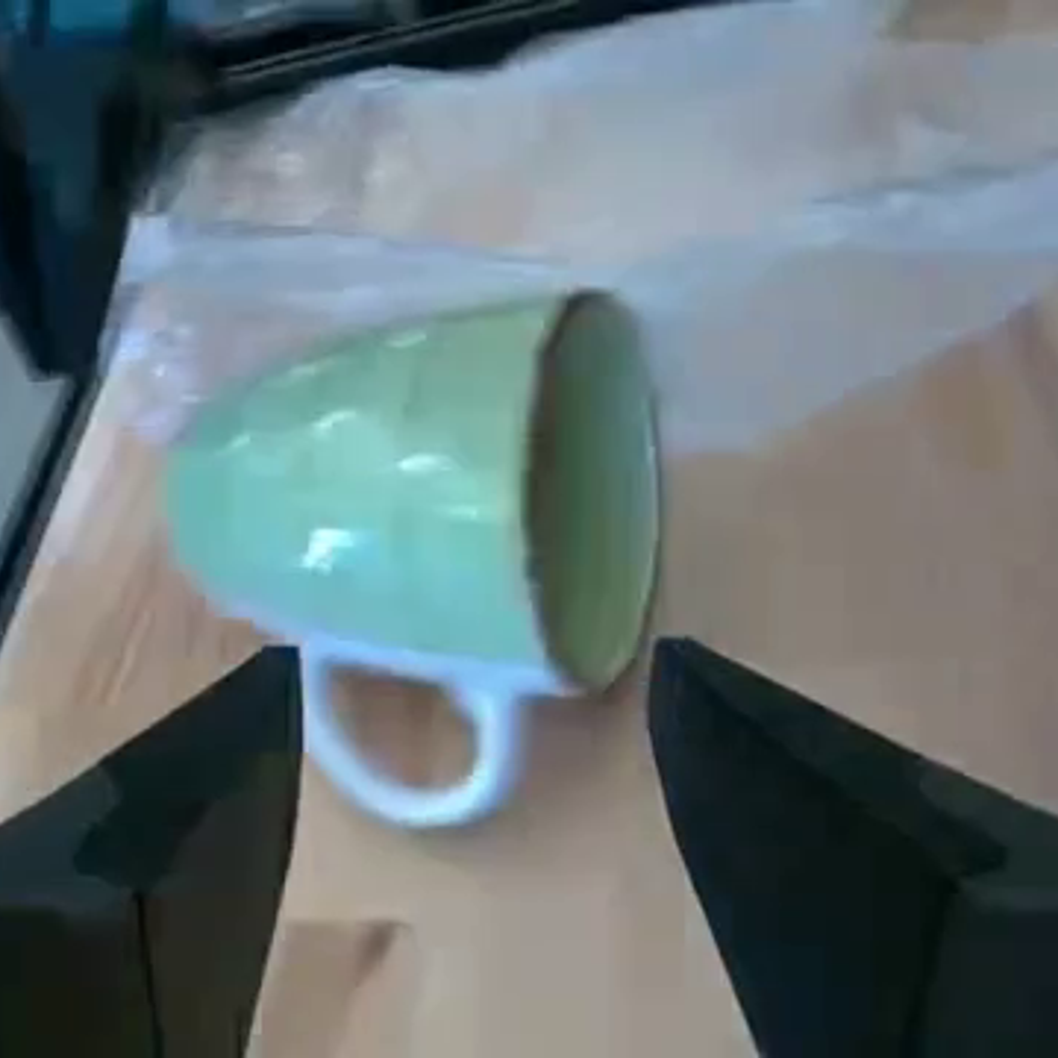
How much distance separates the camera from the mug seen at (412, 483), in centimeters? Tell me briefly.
The mug seen at (412, 483) lies at roughly 18.6 centimeters from the camera.

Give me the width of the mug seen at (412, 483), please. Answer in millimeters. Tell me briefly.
In reality, the mug seen at (412, 483) is 107 millimeters wide.

